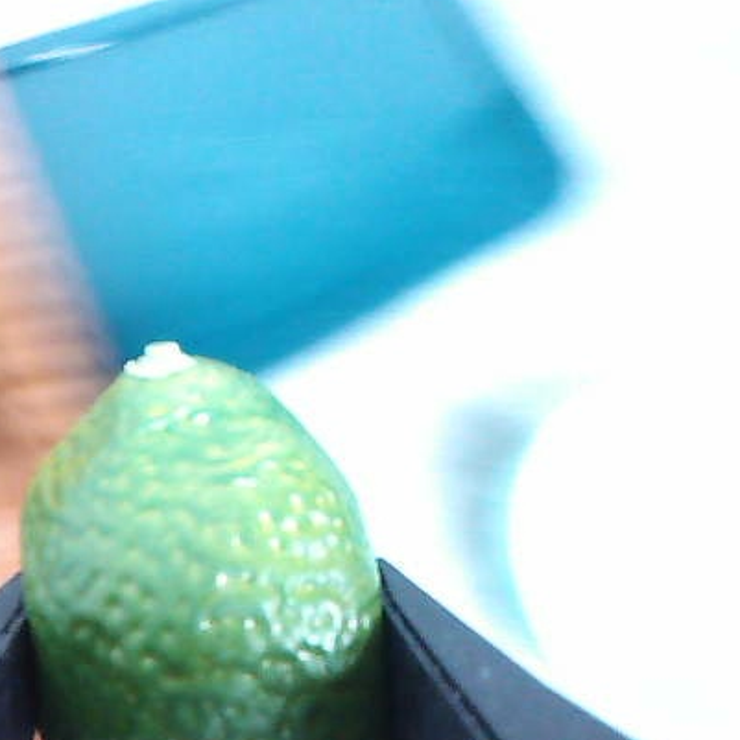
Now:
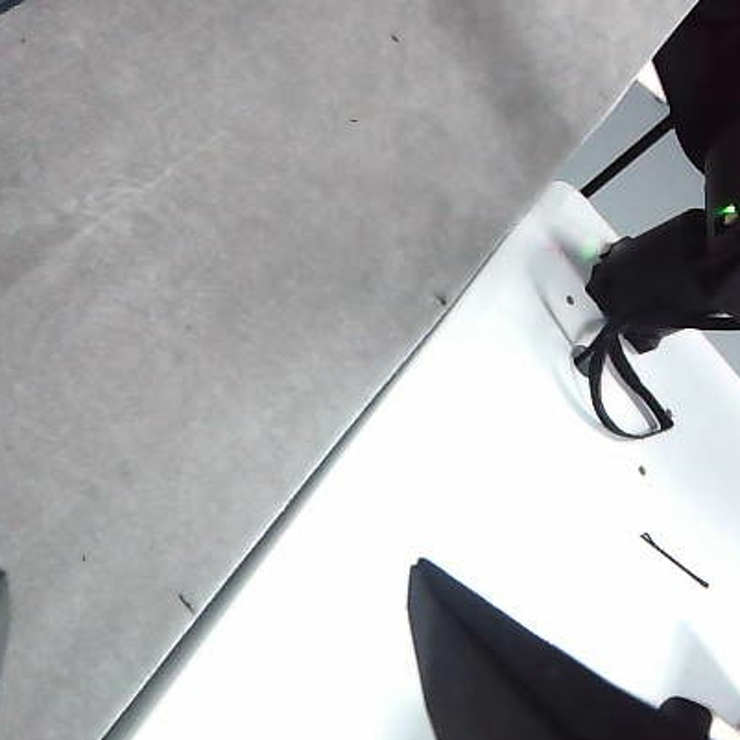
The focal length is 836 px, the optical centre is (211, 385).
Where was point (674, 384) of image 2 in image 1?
out of view
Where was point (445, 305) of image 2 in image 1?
out of view
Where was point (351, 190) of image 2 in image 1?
out of view
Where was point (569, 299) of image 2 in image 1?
out of view
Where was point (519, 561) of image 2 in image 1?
out of view
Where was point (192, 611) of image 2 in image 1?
out of view
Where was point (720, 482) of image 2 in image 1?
out of view
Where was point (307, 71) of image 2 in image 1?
out of view
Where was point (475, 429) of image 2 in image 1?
out of view
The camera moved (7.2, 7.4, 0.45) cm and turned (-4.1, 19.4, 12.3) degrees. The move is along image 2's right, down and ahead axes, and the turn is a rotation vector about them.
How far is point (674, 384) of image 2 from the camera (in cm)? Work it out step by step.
Same point in image 1: out of view, so can't triangulate
Depth by eye ≈ 51.8 cm
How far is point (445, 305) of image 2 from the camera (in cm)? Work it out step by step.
Same point in image 1: out of view, so can't triangulate
Depth by eye ≈ 44.4 cm
